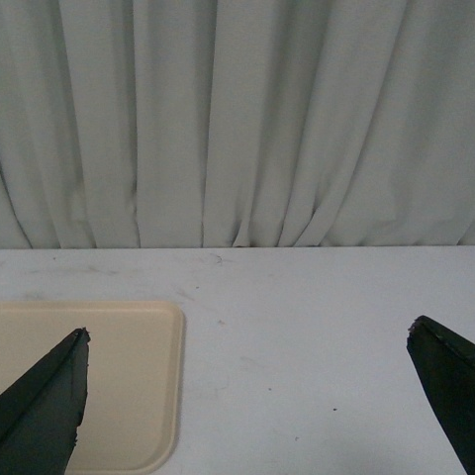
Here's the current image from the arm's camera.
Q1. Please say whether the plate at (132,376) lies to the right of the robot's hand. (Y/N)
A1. N

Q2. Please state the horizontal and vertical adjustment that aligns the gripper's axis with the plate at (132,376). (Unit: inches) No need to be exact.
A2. left by 3 in, then down by 10 in

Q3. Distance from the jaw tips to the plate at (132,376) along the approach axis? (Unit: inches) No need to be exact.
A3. 8 in

